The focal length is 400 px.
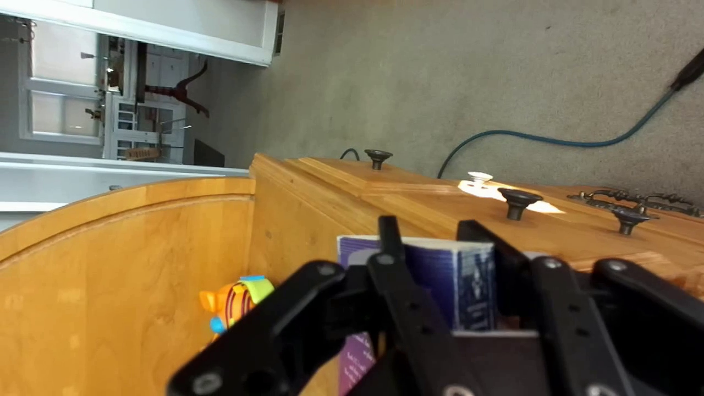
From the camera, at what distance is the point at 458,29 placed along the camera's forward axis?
4.067 ft

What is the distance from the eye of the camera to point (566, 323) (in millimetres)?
90

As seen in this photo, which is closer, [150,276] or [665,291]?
[665,291]

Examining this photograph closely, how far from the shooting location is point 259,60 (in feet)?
9.50

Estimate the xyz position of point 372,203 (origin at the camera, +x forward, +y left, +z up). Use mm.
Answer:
(288, -12, -3)

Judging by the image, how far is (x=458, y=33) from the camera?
4.065 feet

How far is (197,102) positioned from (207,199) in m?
5.54

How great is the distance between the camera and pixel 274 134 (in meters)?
2.71

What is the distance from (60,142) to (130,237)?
19.640ft

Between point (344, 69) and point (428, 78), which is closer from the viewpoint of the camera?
point (428, 78)

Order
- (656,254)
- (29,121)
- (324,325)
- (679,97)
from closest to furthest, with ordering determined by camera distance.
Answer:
(324,325)
(656,254)
(679,97)
(29,121)

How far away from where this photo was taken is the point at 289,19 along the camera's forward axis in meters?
2.53

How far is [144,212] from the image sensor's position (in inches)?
15.68

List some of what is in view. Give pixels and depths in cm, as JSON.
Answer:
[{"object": "carpet", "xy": [440, 72], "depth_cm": 130.4}]

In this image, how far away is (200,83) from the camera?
5.45 m

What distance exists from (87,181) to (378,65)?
165.3 cm

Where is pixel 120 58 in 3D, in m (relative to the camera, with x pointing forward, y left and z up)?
(5.221, 3.036, 1.831)

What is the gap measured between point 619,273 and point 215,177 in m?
0.39
